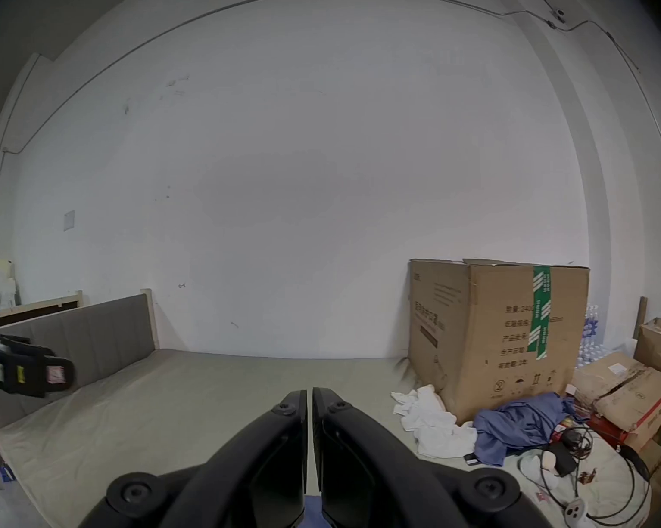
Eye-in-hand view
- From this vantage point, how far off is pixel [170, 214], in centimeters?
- About 123.9 cm from the camera.
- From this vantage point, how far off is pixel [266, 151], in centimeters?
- About 120.1 cm from the camera.
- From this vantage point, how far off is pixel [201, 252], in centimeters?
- About 123.4 cm from the camera.
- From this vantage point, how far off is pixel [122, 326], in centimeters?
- About 96.2 cm from the camera.
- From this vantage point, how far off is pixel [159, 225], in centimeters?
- About 124.4 cm from the camera.
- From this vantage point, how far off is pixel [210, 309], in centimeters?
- About 124.0 cm from the camera.
